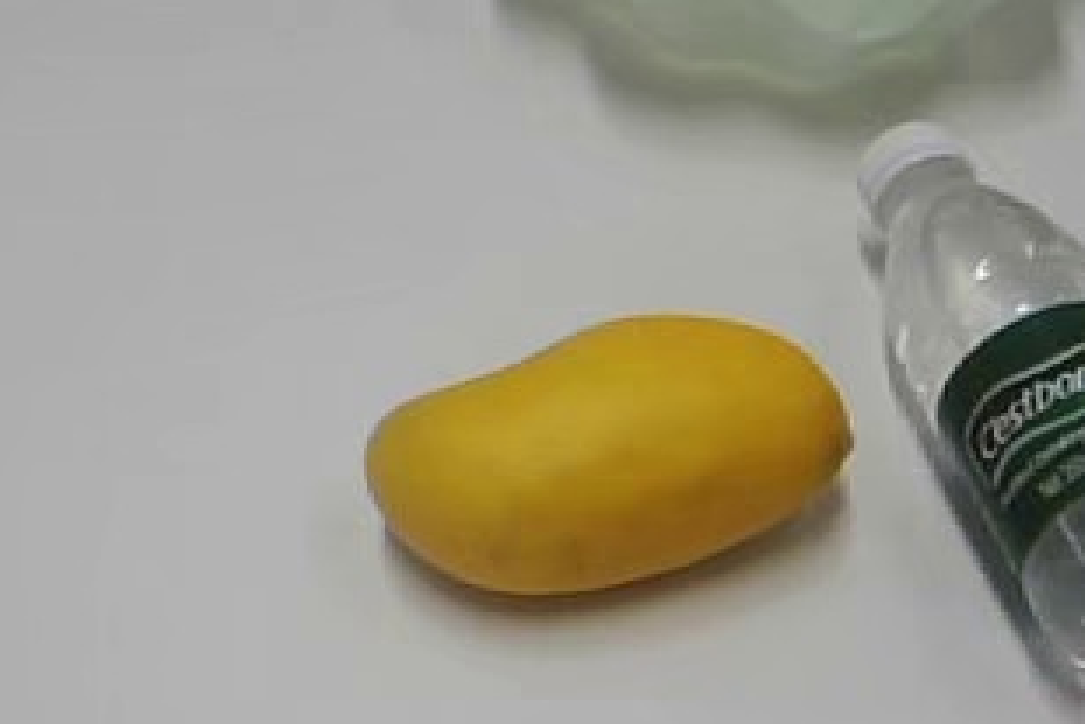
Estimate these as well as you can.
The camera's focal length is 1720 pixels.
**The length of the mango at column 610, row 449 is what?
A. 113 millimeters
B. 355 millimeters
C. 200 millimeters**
A

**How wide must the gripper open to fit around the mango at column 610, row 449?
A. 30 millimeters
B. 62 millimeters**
B

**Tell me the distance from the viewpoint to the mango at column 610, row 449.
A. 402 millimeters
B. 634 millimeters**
A

